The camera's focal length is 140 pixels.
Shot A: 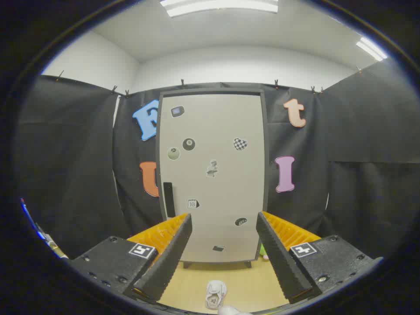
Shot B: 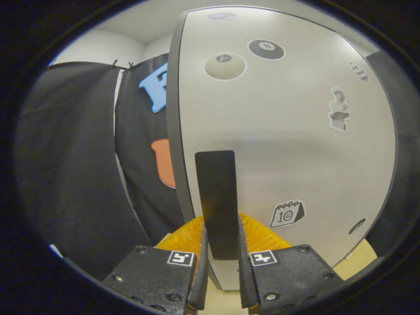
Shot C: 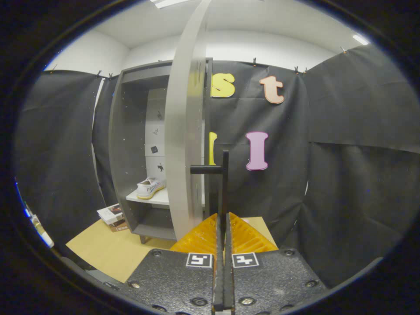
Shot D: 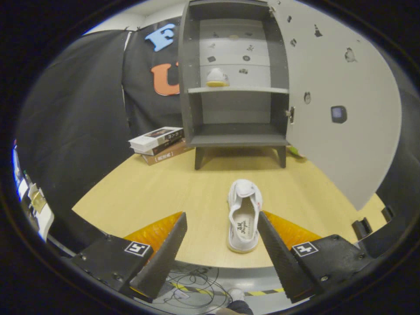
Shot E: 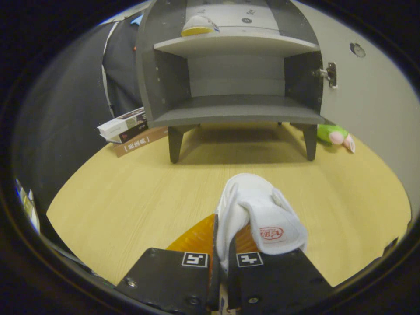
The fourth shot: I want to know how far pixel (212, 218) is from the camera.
around 30.4 cm
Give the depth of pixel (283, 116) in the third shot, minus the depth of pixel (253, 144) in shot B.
74.7 cm
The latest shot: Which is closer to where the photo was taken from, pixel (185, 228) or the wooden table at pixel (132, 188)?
pixel (185, 228)
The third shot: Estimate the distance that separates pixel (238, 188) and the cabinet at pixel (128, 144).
around 77.4 cm
